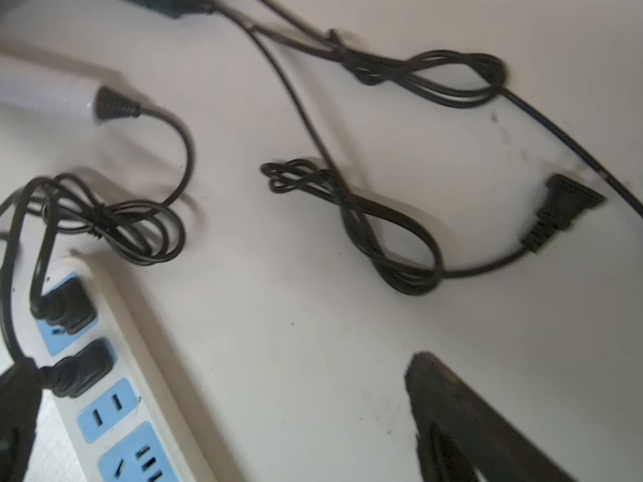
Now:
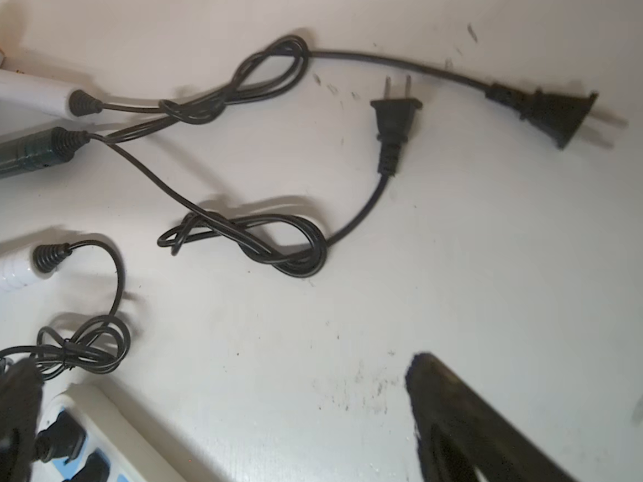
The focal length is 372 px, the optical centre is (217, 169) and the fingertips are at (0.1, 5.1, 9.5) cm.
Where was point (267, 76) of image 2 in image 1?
[447, 81]
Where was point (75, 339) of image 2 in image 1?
[113, 210]
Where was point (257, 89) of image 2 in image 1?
[429, 86]
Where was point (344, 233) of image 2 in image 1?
[461, 275]
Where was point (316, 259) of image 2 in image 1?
[429, 284]
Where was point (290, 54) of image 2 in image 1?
[485, 77]
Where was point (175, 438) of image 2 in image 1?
[185, 368]
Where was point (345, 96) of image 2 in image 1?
[515, 150]
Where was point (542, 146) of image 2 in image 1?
out of view
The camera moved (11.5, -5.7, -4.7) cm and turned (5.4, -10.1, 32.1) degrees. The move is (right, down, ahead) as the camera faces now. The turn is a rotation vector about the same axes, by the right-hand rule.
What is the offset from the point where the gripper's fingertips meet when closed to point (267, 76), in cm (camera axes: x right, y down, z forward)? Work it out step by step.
Same point in image 1: (447, 81)
Lens distortion: small
Corrected for the turn = (447, 81) rotated by (-5.4, 10.1, -32.1) degrees = (451, -28)
Parallax in x = 451 - 267 = 184 px
Pixels from centre = 451 - 217 = 234 px
Depth = (focal length × move right - pixels from centre × move ahead) / parallax = (372 × 11.5 - 234 × (-4.7)) / 184 = (4278 - (-1099.8)) / 184 = 5377.8 / 184 = 29.2 cm
Right of the camera ≈ 3.9 cm
Down from the camera ≈ -6.8 cm
Offset = (right, down, depth) - fingertips = (3.9, -6.8, 29.2) - (0.1, 5.1, 9.5) = (3.8, -11.9, 19.7) cm
Between the fingers? no
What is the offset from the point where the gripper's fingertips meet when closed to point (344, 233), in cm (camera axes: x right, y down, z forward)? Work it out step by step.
Same point in image 1: (461, 275)
Lens distortion: small
Corrected for the turn = (461, 275) rotated by (-5.4, 10.1, -32.1) degrees = (605, 138)
Parallax in x = 605 - 344 = 261 px
Pixels from centre = 605 - 217 = 388 px
Depth = (focal length × move right - pixels from centre × move ahead) / parallax = (372 × 11.5 - 388 × (-4.7)) / 261 = (4278 - (-1823.6)) / 261 = 6101.6 / 261 = 23.4 cm
Right of the camera ≈ 8.0 cm
Down from the camera ≈ 3.8 cm
Offset = (right, down, depth) - fingertips = (8.0, 3.8, 23.4) - (0.1, 5.1, 9.5) = (7.9, -1.3, 13.9) cm
Between the fingers? no
